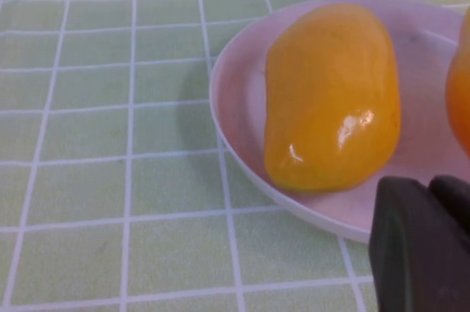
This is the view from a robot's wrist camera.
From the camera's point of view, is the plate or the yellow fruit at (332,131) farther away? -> The plate
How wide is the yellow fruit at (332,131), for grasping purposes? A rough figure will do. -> 6 cm
